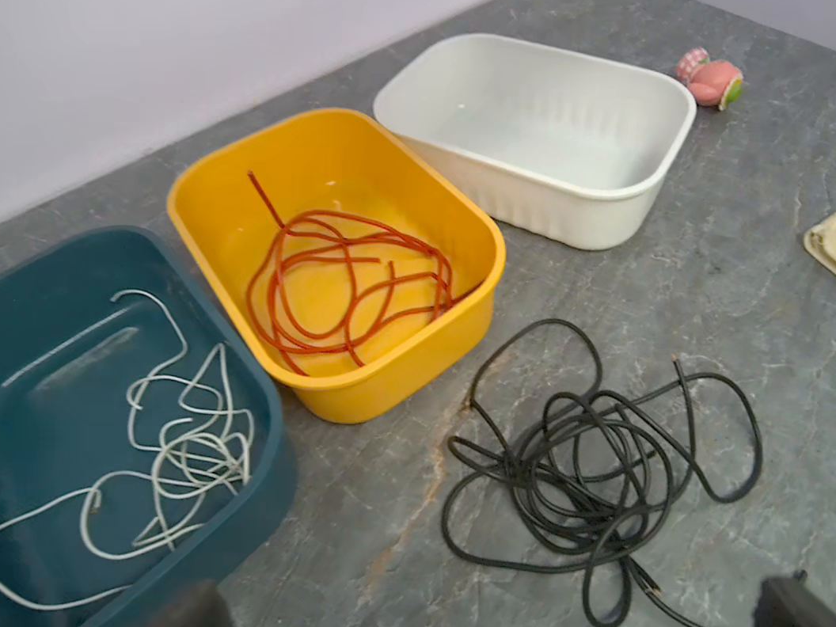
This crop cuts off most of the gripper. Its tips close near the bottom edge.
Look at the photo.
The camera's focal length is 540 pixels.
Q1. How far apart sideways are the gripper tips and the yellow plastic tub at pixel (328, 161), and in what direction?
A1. Left by 4.9 inches

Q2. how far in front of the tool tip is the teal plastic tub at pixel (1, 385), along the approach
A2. 9.5 inches

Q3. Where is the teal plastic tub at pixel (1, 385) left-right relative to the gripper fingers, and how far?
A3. Left by 12.5 inches

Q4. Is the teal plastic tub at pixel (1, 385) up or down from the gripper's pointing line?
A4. Down

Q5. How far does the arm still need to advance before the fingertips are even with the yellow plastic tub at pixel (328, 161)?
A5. 16.0 inches

